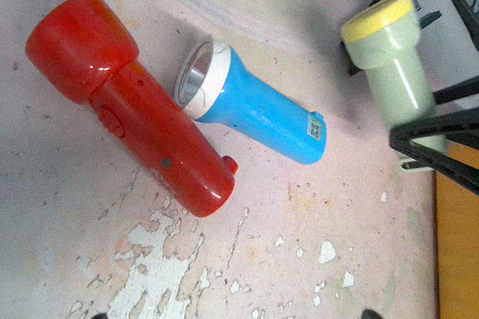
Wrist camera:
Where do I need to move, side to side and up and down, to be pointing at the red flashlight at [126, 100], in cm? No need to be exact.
Left: 5 centimetres; up: 4 centimetres

